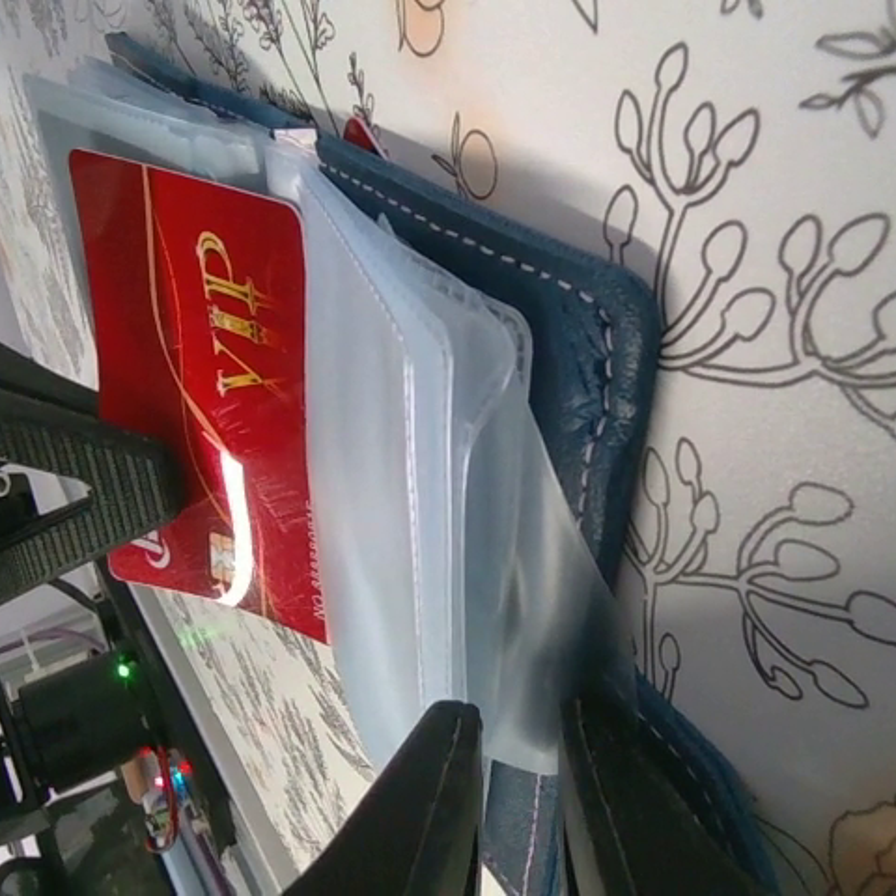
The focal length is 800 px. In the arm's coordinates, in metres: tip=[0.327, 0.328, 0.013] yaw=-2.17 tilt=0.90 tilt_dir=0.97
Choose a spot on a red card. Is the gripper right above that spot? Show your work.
Red card: pixel (208, 392)
Going straight down, the gripper lands at: (540, 736)
Offset right in the image ≈ -0.074 m
Offset up in the image ≈ 0.026 m
Image right, in the arm's axes = (cos(yaw), sin(yaw)) = (cos(-2.17), sin(-2.17)) = (-0.564, -0.826)
Image up, in the arm's axes = (-sin(yaw), cos(yaw)) = (0.826, -0.564)
Move = offset right × image right + offset up × image up = -0.074 × (-0.564, -0.826) + 0.026 × (0.826, -0.564) = (0.063, 0.046) m
New position = tip + move = (0.327, 0.328) + (0.063, 0.046) = (0.390, 0.374) m
Length of the move = √(0.063² + 0.046²) = 0.078 m
Lined up (within 0.02 m)? 0.078 ≥ 0.02, so no
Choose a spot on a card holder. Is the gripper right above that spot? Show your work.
Card holder: pixel (600, 364)
Going straight down, the gripper lands at: (540, 736)
Offset right in the image ≈ 0.005 m
Offset up in the image ≈ 0.047 m
Image right, in the arm's axes = (cos(yaw), sin(yaw)) = (cos(-2.17), sin(-2.17)) = (-0.564, -0.826)
Image up, in the arm's axes = (-sin(yaw), cos(yaw)) = (0.826, -0.564)
Move = offset right × image right + offset up × image up = 0.005 × (-0.564, -0.826) + 0.047 × (0.826, -0.564) = (0.036, -0.031) m
New position = tip + move = (0.327, 0.328) + (0.036, -0.031) = (0.363, 0.297) m
Length of the move = √(0.036² + (-0.031)²) = 0.048 m
Lined up (within 0.02 m)? 0.048 ≥ 0.02, so no
